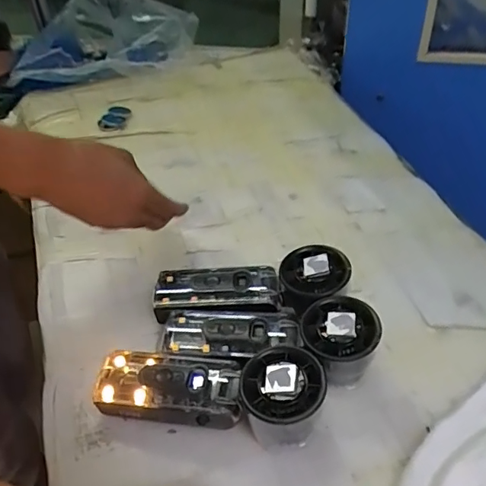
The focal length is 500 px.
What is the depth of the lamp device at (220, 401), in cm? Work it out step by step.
Edges: (93, 402), (326, 396)
Real span ≈ 17.0 cm
Apparent span = √((326 - 93)² + (402 - 396)²) = 233 px
Distance = focal length · real span / apparent span = 500 · 17.0 / 233 = 36.5 cm
